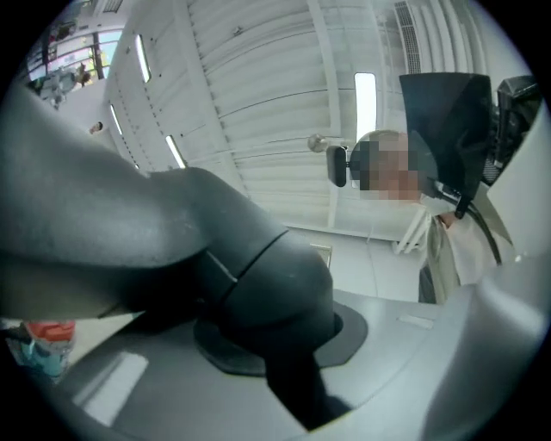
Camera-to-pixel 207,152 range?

That's 7.2 ft.

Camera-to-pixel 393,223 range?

That's 5.6 ft.

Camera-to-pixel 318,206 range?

That's 7.1 ft.

